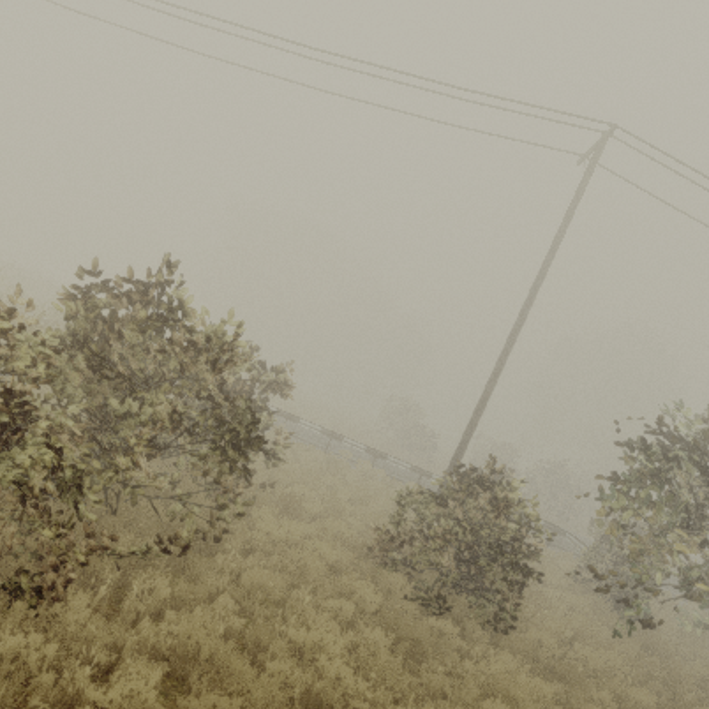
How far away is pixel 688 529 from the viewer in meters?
9.22

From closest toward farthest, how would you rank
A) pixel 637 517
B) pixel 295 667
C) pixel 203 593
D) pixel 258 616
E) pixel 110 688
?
pixel 110 688 < pixel 295 667 < pixel 203 593 < pixel 258 616 < pixel 637 517

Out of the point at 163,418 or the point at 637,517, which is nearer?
the point at 163,418

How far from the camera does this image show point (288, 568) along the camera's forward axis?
8.44m

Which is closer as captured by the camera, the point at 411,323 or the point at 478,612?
the point at 478,612

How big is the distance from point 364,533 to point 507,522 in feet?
12.9

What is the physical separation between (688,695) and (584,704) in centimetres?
443

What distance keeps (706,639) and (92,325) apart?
1958 cm

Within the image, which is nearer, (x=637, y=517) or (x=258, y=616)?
(x=258, y=616)

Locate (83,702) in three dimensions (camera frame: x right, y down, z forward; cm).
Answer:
(-219, 283, 418)

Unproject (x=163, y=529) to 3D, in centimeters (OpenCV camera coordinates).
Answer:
(-294, 269, 817)

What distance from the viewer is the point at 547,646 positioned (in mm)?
10095

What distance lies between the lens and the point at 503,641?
9263 mm

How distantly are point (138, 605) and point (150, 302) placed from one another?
12.0 feet

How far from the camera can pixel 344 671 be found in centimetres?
608

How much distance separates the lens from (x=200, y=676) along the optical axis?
17.8 ft

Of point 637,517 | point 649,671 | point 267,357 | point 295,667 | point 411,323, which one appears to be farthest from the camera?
point 411,323

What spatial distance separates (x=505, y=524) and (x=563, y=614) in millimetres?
4847
